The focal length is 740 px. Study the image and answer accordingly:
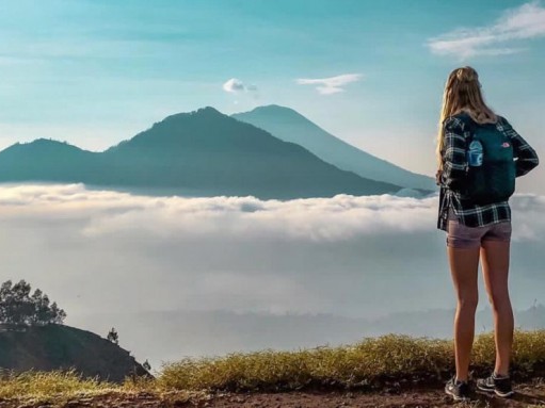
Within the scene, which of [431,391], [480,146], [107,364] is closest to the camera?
[480,146]

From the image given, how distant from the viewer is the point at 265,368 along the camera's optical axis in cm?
636

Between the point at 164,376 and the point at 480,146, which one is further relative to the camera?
the point at 164,376

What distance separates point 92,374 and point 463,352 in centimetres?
378

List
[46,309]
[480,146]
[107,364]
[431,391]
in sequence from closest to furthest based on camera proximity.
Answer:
[480,146] → [431,391] → [107,364] → [46,309]

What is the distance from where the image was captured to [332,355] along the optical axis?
6.64 m

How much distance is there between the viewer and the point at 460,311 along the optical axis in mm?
5366

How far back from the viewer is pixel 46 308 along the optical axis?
2056 cm

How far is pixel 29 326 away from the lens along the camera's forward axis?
2111 centimetres

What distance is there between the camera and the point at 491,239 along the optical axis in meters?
5.27

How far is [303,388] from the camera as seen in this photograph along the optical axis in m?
6.22

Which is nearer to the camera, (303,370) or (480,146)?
(480,146)

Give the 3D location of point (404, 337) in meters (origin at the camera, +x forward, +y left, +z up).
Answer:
(6.89, -1.24, -1.25)

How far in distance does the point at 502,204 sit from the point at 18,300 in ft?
55.4

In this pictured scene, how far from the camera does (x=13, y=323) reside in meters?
21.2

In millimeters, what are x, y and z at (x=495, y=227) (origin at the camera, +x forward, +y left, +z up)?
(5196, -1571, -165)

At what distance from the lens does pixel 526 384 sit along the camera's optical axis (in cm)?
634

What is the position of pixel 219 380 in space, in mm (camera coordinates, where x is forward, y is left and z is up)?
(6263, 454, -1507)

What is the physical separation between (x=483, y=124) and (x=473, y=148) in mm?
188

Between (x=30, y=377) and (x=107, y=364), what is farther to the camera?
(x=107, y=364)

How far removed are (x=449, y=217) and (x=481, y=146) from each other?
1.81 feet

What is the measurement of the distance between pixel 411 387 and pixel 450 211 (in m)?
1.80

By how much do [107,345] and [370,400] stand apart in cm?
1532
